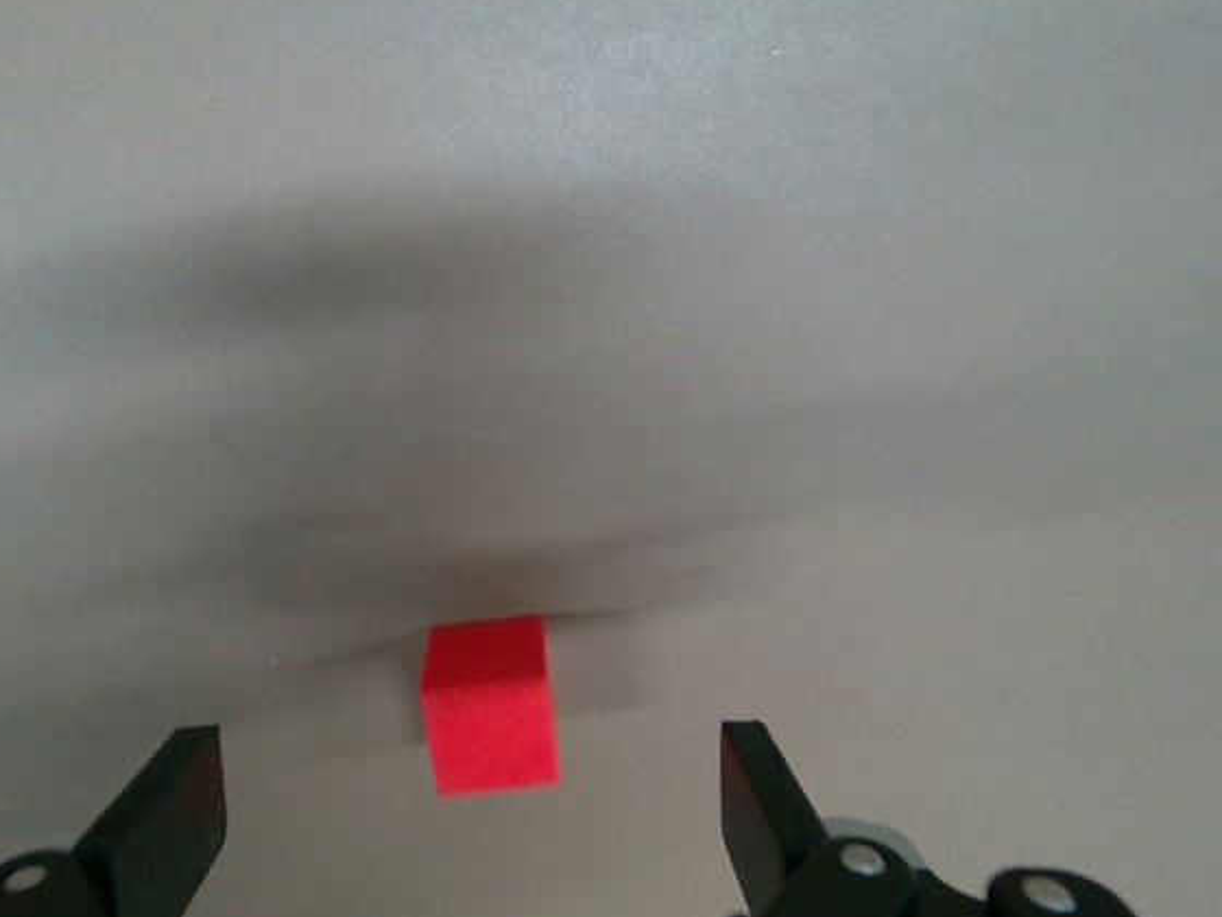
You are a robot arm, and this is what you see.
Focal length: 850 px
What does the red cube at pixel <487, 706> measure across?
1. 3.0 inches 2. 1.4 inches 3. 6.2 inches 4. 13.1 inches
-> 2.
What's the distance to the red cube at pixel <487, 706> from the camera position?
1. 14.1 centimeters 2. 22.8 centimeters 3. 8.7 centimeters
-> 2.
